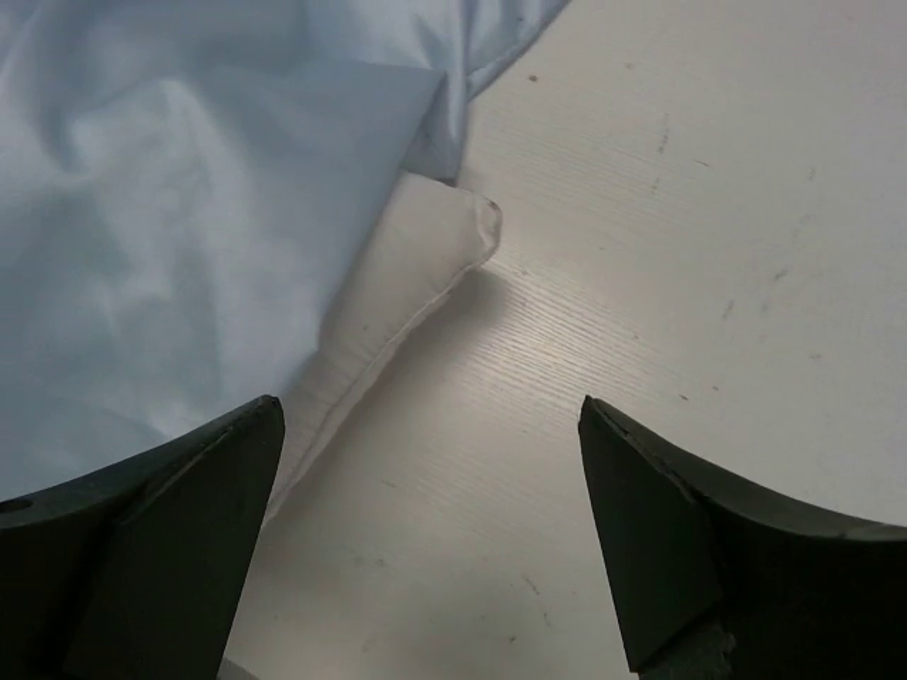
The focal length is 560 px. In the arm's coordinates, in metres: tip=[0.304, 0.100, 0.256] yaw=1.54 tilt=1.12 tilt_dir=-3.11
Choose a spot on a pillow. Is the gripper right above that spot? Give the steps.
Pillow: pixel (435, 233)
Spot straight below the gripper: (483, 451)
Error right in the picture ≈ -0.019 m
Error up in the picture ≈ 0.109 m
Picture right, in the arm's axes = (cos(yaw), sin(yaw)) = (cos(1.54), sin(1.54)) = (0.031, 1.000)
Picture up, in the arm's axes = (-sin(yaw), cos(yaw)) = (-1.000, 0.031)
Move = error right × picture right + error up × picture up = -0.019 × (0.031, 1.000) + 0.109 × (-1.000, 0.031) = (-0.110, -0.016) m
Target = tip + move = (0.304, 0.100) + (-0.110, -0.016) = (0.194, 0.084) m
Distance to move = √((-0.110)² + (-0.016)²) = 0.111 m
Lined up (within 0.02 m)? 0.111 ≥ 0.02, so no
